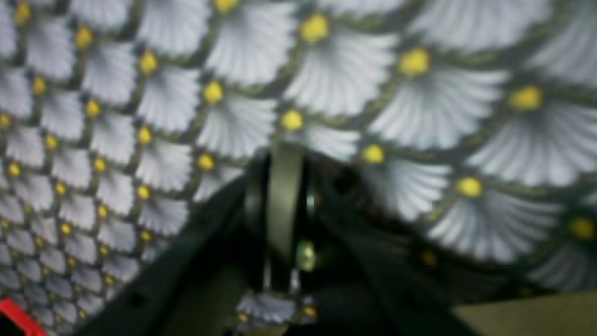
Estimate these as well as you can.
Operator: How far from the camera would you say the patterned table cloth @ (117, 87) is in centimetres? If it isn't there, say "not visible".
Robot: 12.3 cm
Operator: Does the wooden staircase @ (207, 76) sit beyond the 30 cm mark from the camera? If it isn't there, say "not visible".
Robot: not visible
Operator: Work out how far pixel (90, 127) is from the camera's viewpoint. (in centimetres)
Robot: 13.8 cm
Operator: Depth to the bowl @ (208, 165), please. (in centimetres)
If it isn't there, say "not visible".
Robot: not visible
